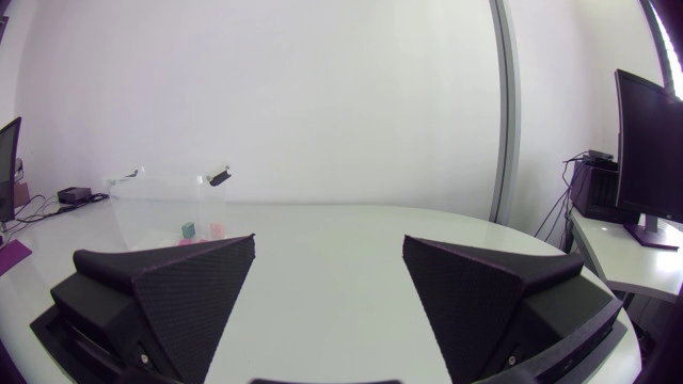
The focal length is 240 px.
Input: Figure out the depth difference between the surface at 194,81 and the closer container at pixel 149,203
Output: ~14.4 inches
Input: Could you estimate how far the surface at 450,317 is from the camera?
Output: ~2.5 inches
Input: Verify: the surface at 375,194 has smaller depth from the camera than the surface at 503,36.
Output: no
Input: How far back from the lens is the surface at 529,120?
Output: ~30.6 inches
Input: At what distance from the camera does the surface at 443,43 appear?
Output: ~27.8 inches
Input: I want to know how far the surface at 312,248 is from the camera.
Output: ~20.0 inches
